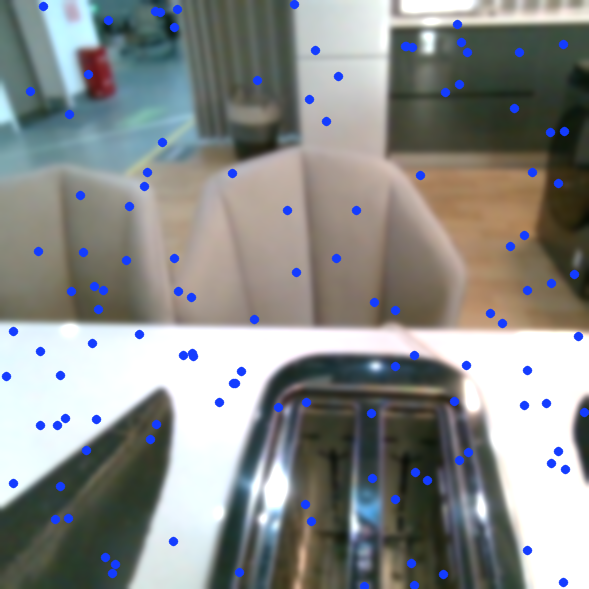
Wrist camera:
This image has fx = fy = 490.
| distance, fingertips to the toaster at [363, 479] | 185 mm |
